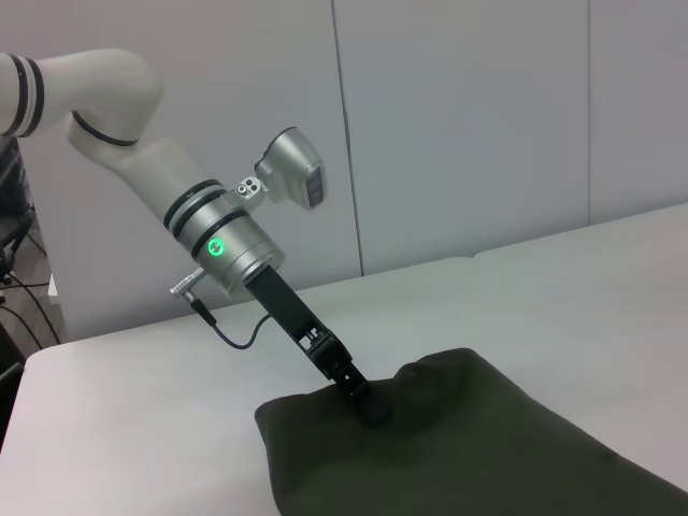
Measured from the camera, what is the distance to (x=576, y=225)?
3.347ft

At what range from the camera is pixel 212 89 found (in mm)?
805

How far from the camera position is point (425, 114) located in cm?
89.9

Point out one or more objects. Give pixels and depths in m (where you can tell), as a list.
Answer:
- grey panelled wall (462, 119): 0.916 m
- shirt (462, 453): 0.488 m
- cable (240, 347)

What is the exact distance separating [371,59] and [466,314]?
0.36 meters

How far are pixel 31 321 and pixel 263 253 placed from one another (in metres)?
1.68

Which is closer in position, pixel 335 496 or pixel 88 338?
pixel 335 496

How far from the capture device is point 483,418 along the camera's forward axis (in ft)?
1.73

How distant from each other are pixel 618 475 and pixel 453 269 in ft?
1.58

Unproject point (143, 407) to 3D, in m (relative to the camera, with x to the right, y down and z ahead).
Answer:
(-0.198, 0.141, 0.627)

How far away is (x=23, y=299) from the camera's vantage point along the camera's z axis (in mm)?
1969

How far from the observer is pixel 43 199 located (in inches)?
31.05

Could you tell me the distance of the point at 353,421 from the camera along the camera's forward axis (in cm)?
54.4

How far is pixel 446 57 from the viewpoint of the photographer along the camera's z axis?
88.2 centimetres

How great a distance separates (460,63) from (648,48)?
0.979 feet

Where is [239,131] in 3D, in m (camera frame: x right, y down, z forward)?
(-0.142, -0.164, 0.833)

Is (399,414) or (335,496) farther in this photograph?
(399,414)

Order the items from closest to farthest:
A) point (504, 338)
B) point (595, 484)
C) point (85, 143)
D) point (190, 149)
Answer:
point (595, 484) → point (85, 143) → point (504, 338) → point (190, 149)
